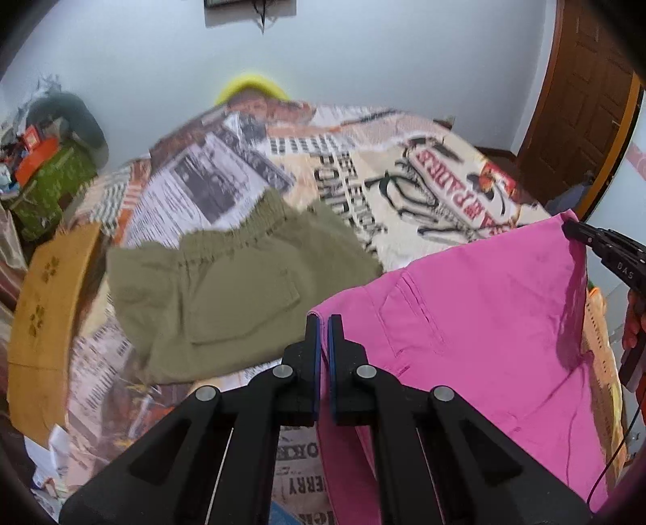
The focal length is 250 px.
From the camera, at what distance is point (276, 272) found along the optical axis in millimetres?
248

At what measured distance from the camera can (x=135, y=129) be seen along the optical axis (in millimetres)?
890

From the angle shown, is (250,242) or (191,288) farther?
(250,242)

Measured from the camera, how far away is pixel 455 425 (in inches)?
2.03

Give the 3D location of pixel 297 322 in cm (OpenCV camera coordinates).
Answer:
(-2.3, 5.3, 20.7)

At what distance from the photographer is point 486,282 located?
6.11 inches

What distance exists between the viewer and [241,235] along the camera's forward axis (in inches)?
11.67

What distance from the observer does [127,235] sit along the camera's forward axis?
0.331 meters

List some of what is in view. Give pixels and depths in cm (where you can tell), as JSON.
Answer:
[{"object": "pink pants", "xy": [477, 306], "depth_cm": 14.7}, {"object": "wooden door", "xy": [585, 108]}, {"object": "bed", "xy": [363, 170], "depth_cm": 39.2}, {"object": "mustard-yellow board", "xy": [44, 318]}]

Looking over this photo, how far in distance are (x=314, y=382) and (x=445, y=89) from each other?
1.743m

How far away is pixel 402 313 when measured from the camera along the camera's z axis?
0.138m

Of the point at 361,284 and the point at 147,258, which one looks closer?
the point at 361,284

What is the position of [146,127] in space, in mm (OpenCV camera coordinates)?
(-933, -699, 912)

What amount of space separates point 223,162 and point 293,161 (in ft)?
0.410

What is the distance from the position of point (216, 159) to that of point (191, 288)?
0.822 feet

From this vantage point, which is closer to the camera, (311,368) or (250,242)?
(311,368)

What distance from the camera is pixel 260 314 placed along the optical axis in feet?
0.717

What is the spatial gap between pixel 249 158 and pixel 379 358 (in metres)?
0.377
